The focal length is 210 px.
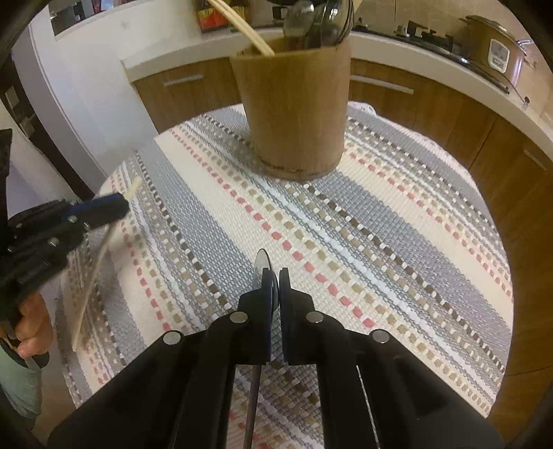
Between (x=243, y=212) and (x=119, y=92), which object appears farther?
(x=119, y=92)

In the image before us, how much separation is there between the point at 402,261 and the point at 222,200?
17.7 cm

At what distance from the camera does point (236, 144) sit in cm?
25.0

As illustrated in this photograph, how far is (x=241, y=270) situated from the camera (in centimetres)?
16.9

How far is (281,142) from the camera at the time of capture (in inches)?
6.66

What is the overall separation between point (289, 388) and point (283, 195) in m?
0.167

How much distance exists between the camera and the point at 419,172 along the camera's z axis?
0.196m

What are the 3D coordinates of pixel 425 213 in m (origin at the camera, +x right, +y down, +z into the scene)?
(0.149, -0.011, 0.172)

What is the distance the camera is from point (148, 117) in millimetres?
582

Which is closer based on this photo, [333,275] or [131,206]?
[333,275]

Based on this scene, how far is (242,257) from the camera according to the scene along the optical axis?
0.175m

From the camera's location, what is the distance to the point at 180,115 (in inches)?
21.98

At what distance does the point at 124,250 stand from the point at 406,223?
0.292 metres

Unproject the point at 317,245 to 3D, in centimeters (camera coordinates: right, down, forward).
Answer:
(3.5, 1.7, 17.3)

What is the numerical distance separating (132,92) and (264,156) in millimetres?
642

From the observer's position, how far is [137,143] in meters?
0.577

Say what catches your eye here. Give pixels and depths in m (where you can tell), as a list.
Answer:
- chopstick [249, 35]
- striped woven cloth [363, 241]: 0.168 m
- brown cooker [498, 55]
- metal spoon [261, 264]
- wooden utensil holder [297, 110]: 0.139 m

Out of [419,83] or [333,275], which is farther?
[419,83]
